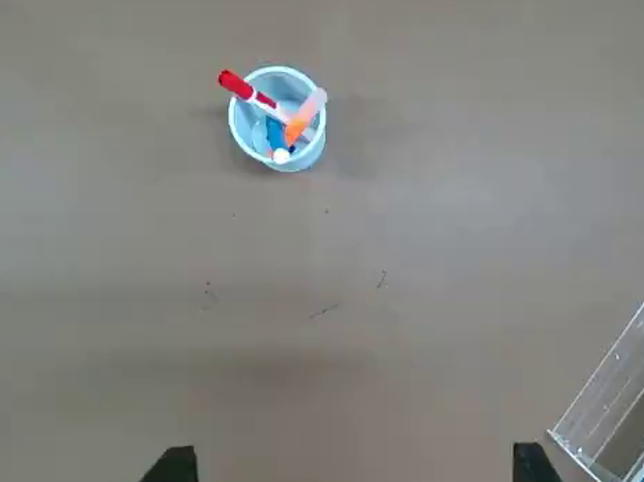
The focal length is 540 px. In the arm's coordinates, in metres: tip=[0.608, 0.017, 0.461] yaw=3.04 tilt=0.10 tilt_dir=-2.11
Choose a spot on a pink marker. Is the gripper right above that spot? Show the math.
Pink marker: pixel (229, 81)
Spot straight below the gripper: (367, 297)
Gap right in the picture ≈ -0.119 m
Gap up in the picture ≈ 0.206 m
Picture right, in the arm's axes = (cos(yaw), sin(yaw)) = (cos(3.04), sin(3.04)) = (-0.995, 0.101)
Picture up, in the arm's axes = (-sin(yaw), cos(yaw)) = (-0.101, -0.995)
Move = gap right · picture right + gap up · picture up = -0.119 · (-0.995, 0.101) + 0.206 · (-0.101, -0.995) = (0.098, -0.217) m
Goal = tip + move = (0.608, 0.017) + (0.098, -0.217) = (0.706, -0.200) m
Length of the move = √(0.098² + (-0.217)²) = 0.238 m
Lined up (within 0.02 m)? 0.238 ≥ 0.02, so no
